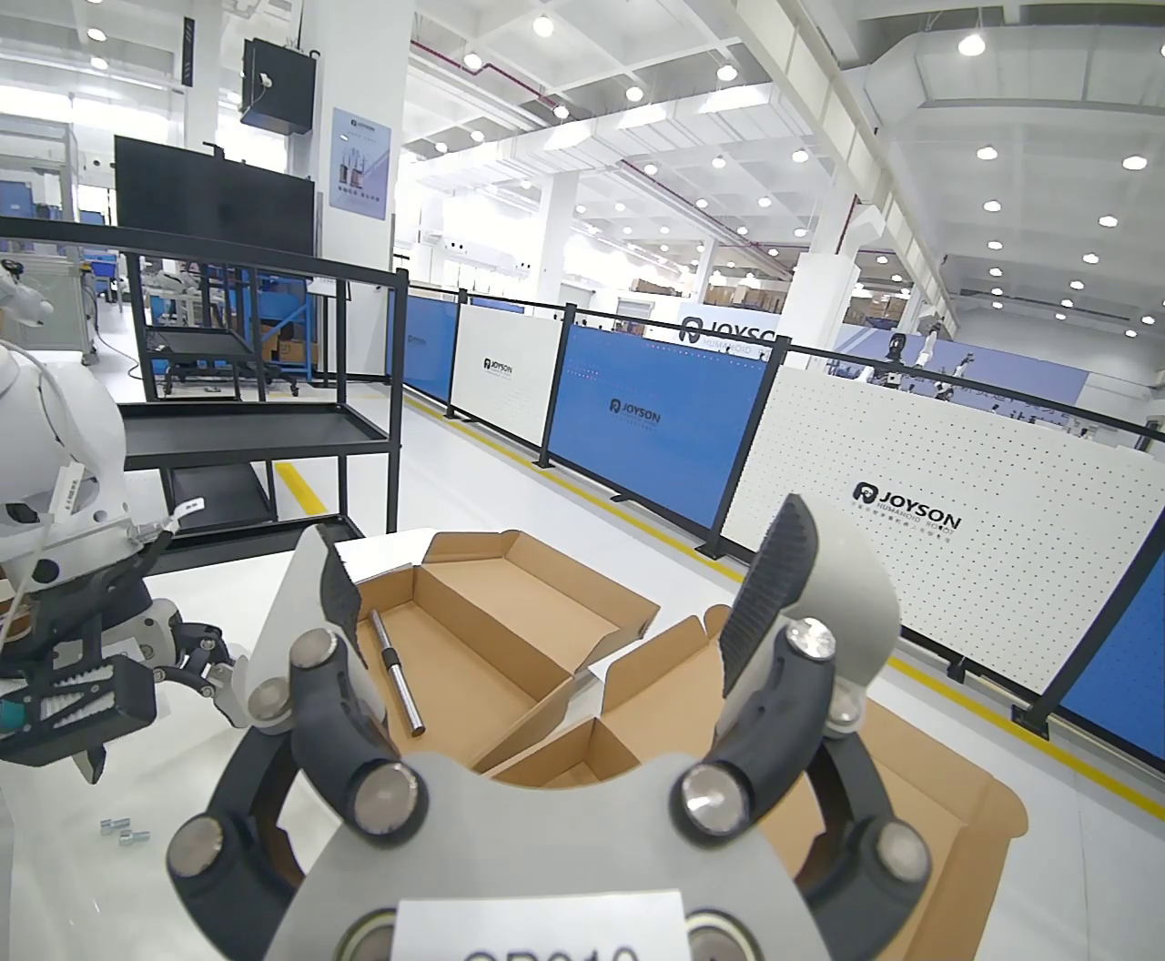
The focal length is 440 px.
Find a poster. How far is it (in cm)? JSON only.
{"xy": [361, 145], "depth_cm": 250.6}
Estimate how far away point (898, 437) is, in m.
1.502
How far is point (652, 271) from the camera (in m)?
5.649
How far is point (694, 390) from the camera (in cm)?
210.1
